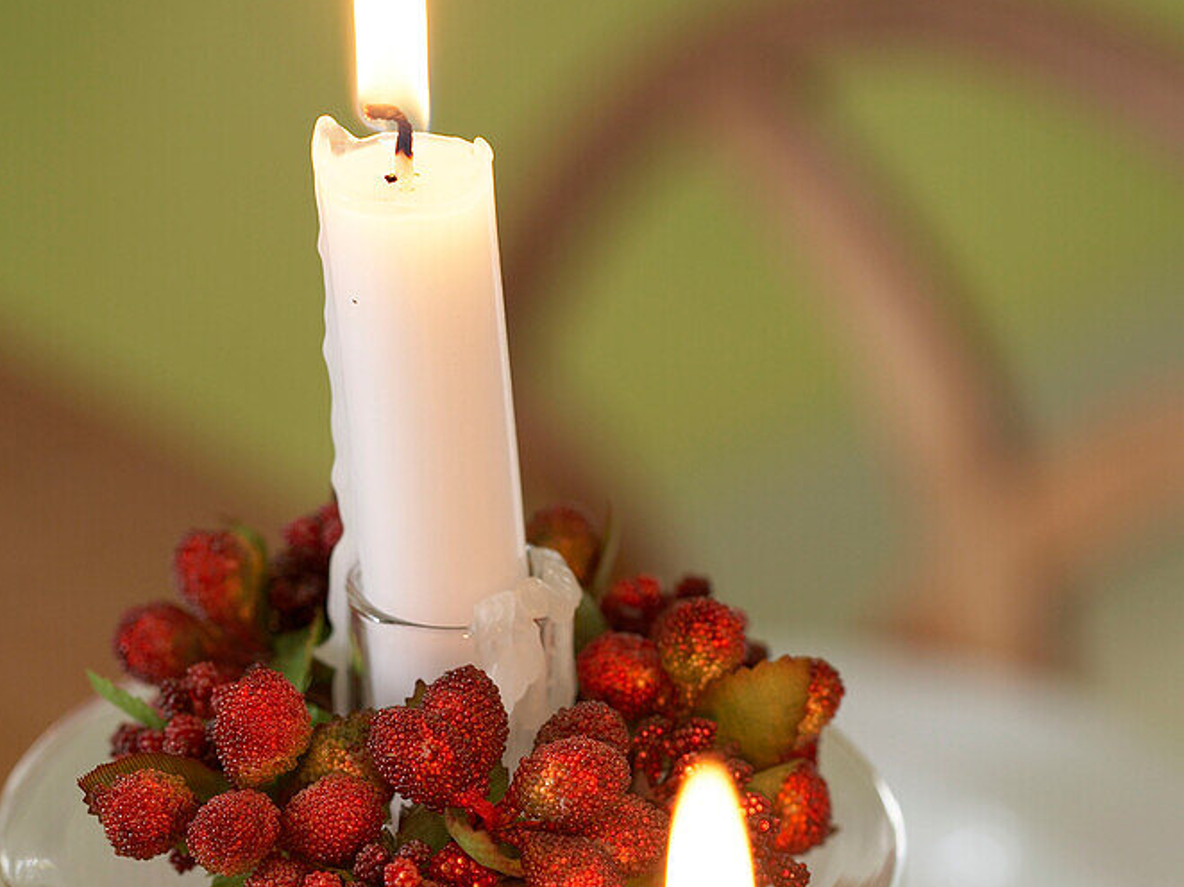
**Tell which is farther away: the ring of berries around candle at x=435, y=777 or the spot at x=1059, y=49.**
The spot at x=1059, y=49

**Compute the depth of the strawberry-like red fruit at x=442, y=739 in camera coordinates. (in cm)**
45.6 cm

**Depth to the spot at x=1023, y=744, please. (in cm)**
100.1 cm

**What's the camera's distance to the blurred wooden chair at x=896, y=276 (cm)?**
111.7 cm

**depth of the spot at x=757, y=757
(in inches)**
19.2 in

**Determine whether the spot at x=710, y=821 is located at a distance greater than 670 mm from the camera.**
No

